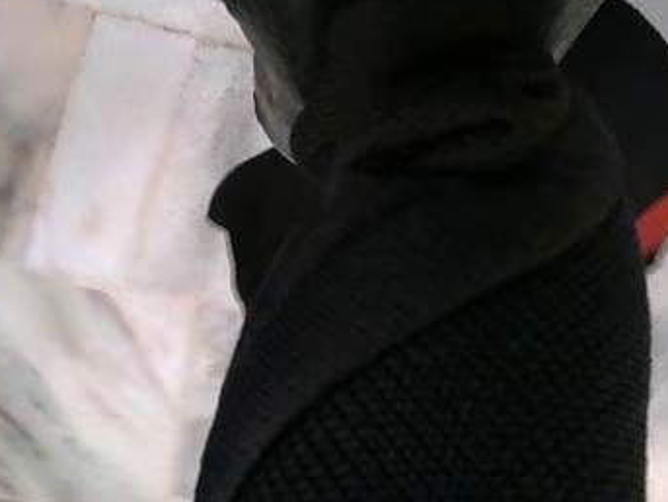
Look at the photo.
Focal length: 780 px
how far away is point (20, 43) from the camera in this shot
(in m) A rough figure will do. ~0.80m
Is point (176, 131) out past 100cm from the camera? No
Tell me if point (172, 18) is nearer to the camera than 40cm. No
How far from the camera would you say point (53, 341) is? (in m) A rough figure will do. ~0.90m
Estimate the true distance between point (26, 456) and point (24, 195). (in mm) ~329mm
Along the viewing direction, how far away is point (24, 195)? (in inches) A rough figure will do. ~34in
